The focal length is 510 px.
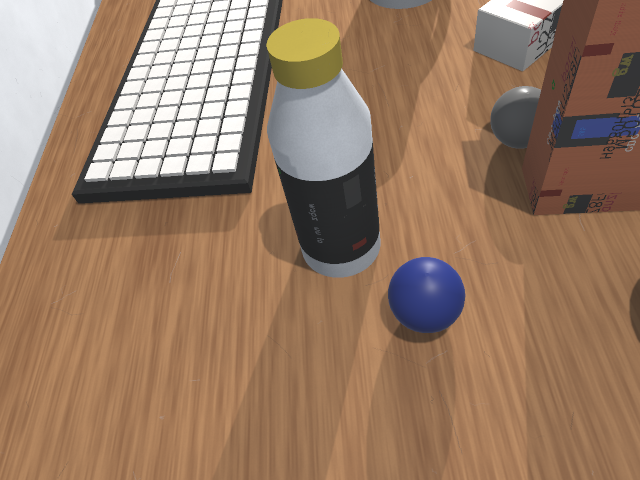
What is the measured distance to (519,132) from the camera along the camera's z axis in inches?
12.74

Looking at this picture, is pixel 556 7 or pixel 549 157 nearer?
pixel 549 157

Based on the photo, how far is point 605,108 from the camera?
24.7 centimetres

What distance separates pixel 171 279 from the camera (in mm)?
324

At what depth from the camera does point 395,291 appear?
0.261 m

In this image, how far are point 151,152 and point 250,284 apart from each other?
0.444ft

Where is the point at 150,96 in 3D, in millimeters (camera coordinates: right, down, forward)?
(-137, -116, 415)

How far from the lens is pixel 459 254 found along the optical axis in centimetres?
30.5

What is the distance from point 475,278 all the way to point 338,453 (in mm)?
123

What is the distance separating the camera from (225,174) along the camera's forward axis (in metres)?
0.354

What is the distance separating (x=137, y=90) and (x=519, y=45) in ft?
0.990

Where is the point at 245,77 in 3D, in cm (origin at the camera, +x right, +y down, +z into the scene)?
(-6.0, -13.0, 41.2)

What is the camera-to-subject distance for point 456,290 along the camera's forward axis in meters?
0.255

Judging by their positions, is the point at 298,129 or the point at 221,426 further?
the point at 221,426

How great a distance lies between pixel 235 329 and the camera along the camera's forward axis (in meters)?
0.297

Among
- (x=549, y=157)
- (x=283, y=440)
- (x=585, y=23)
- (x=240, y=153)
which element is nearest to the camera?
(x=585, y=23)

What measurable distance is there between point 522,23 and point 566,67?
14.8cm
